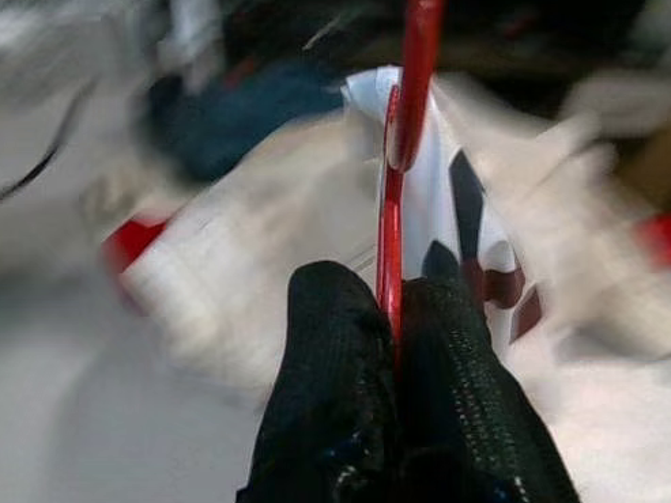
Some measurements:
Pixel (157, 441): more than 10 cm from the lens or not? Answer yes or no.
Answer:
yes
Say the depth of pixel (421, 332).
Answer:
~7.4 cm
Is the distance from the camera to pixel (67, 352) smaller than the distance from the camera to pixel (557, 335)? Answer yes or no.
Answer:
yes
